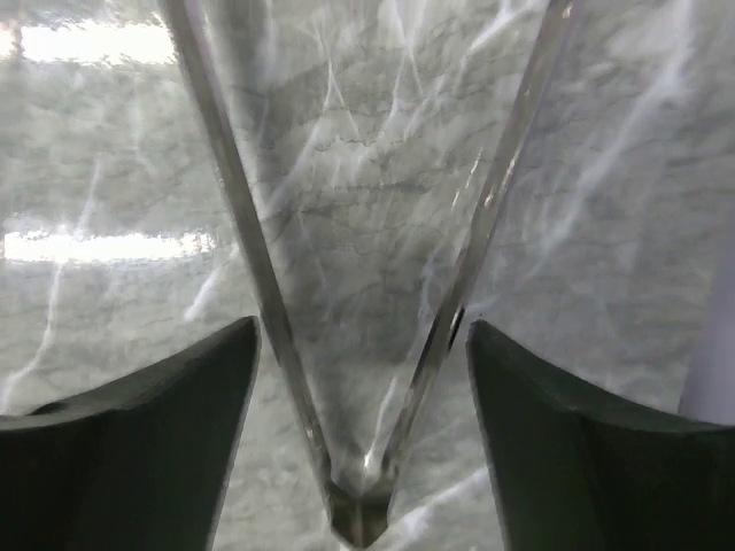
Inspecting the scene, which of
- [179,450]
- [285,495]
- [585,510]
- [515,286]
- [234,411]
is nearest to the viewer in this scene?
[585,510]

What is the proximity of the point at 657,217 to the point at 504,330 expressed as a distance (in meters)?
0.065

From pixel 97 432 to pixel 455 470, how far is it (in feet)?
0.506

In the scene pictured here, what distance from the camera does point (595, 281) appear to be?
162mm

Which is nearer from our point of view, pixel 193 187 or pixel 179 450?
pixel 179 450

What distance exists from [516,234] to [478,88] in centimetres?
4.9

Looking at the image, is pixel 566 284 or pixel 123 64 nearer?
pixel 123 64

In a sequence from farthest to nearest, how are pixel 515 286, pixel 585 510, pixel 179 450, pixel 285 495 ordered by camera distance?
pixel 285 495, pixel 515 286, pixel 179 450, pixel 585 510

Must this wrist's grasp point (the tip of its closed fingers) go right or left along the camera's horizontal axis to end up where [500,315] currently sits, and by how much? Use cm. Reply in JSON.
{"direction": "right", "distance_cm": 5.1}

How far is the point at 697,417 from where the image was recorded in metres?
0.187

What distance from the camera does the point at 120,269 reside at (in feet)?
0.495

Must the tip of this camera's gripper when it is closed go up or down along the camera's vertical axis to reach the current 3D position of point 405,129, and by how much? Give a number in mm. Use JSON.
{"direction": "up", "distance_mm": 63}

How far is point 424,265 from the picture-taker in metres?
0.156

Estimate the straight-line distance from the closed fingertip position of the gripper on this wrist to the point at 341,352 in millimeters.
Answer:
21

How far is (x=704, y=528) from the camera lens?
0.153ft

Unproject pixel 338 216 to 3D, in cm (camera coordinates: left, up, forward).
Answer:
(1.2, 1.9, 14.9)

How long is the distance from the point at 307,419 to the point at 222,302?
0.187ft

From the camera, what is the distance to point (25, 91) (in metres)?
0.131

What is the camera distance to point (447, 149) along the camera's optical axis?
143 mm

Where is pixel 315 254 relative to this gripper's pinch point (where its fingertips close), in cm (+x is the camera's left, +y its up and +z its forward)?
(1.5, 2.5, 0.4)

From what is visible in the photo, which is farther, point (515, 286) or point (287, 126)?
point (515, 286)

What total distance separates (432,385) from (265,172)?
0.323ft

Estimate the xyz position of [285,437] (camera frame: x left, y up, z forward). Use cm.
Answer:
(3.6, -6.5, 17.8)

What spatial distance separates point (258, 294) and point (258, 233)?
22 mm

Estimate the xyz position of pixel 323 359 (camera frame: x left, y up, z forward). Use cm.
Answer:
(1.9, -3.2, 16.7)

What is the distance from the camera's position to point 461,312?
16.3cm

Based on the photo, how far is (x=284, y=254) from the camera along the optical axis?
0.152 metres
